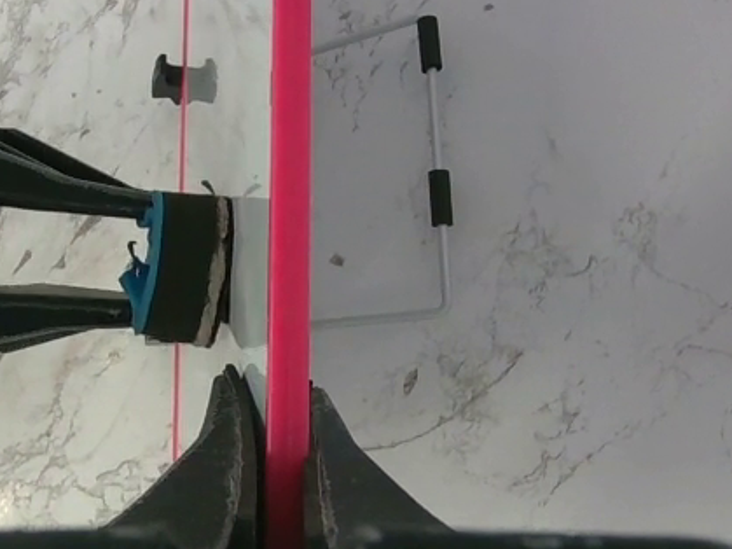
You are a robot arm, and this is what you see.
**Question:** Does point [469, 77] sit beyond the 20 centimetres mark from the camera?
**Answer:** Yes.

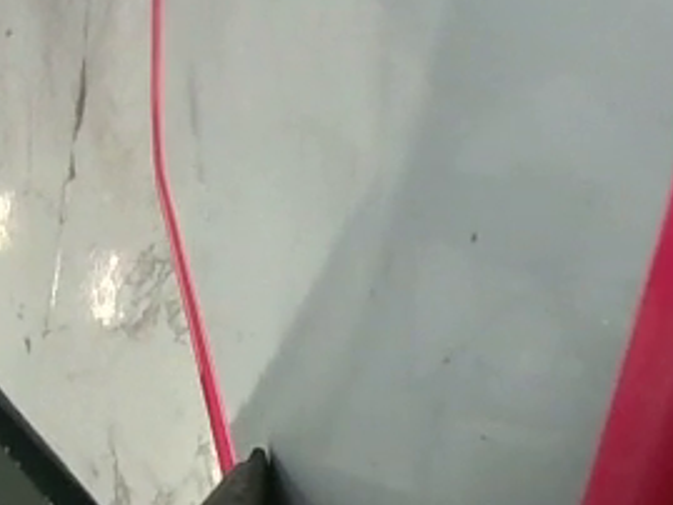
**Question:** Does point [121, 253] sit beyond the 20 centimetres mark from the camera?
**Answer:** Yes.

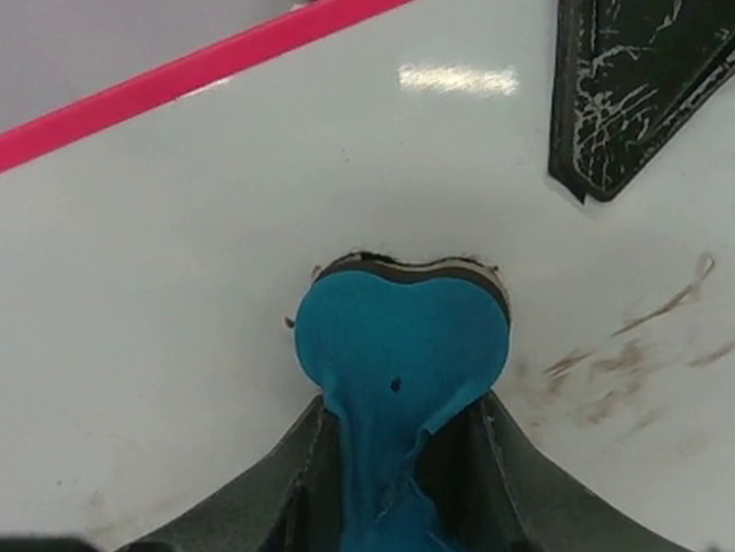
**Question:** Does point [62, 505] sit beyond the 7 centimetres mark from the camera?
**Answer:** Yes.

